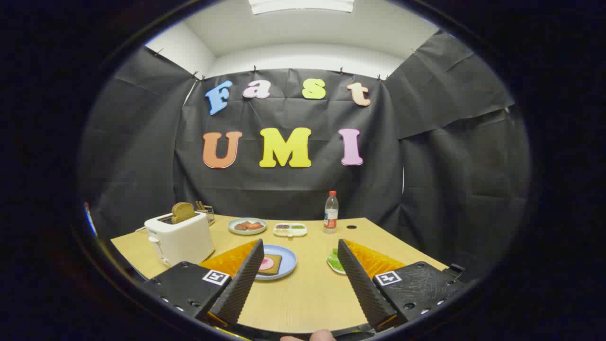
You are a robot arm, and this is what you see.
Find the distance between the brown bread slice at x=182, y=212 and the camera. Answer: roughly 12.3in
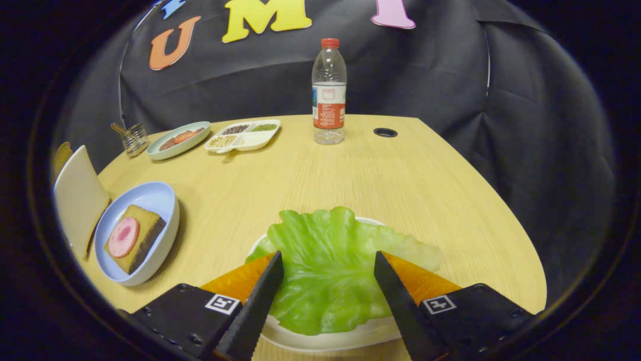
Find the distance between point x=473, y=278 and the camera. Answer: roughly 4.1in
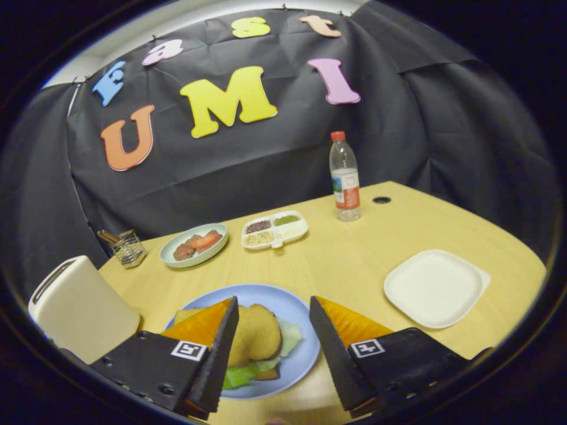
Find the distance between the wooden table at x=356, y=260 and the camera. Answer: roughly 11.8in
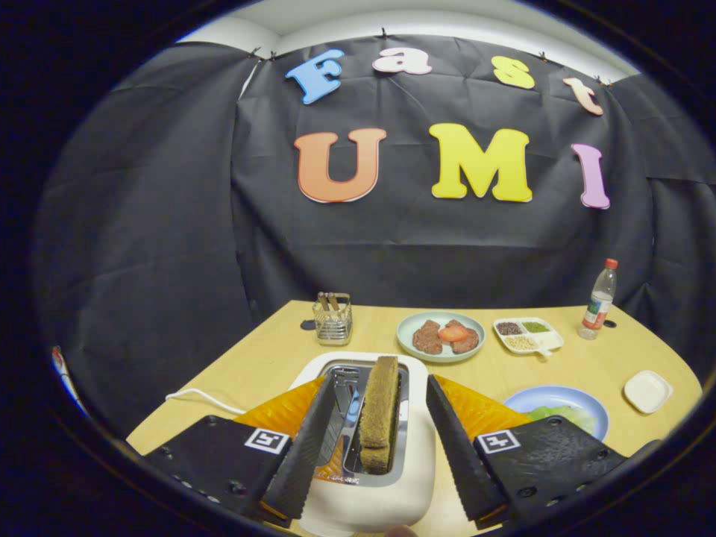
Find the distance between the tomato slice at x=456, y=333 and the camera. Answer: roughly 19.1in
